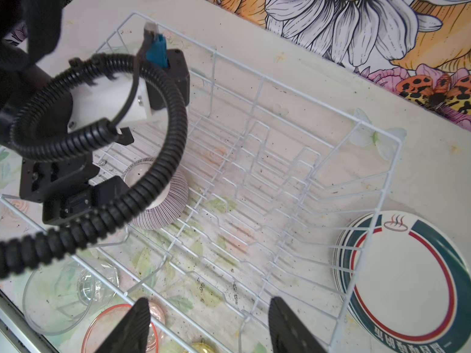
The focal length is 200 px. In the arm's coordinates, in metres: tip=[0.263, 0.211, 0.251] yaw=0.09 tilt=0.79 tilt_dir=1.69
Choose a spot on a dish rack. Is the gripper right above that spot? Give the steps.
Dish rack: pixel (282, 182)
Spot straight below the gripper: (211, 277)
Offset right in the picture ≈ 0.131 m
Offset up in the picture ≈ 0.149 m
Picture right, in the arm's axes = (cos(yaw), sin(yaw)) = (cos(0.09), sin(0.09)) = (0.996, 0.090)
Picture up, in the arm's axes = (-sin(yaw), cos(yaw)) = (-0.090, 0.996)
Move = offset right · picture right + offset up · picture up = 0.131 · (0.996, 0.090) + 0.149 · (-0.090, 0.996) = (0.117, 0.160) m
Target = tip + move = (0.263, 0.211) + (0.117, 0.160) = (0.380, 0.371) m
Distance to move = √(0.117² + 0.160²) = 0.198 m
Lined up (within 0.02 m)? 0.198 ≥ 0.02, so no
